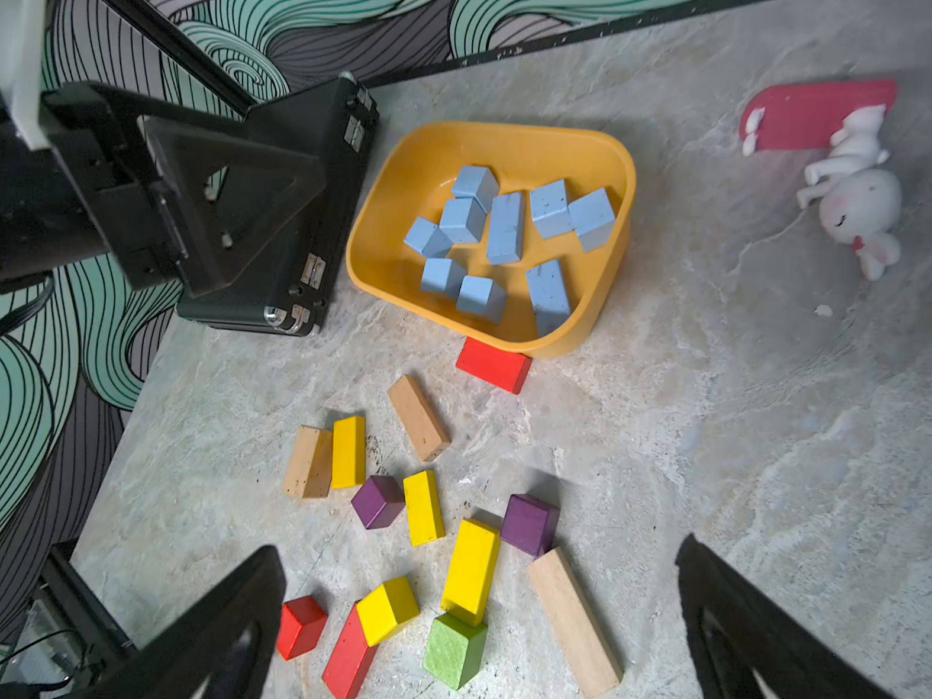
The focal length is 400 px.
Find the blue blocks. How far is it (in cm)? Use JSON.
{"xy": [505, 228], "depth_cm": 36.4}
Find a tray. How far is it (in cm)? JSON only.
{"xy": [508, 143], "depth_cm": 34.8}
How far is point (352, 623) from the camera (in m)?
0.32
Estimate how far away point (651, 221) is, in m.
0.32
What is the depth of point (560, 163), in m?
0.34
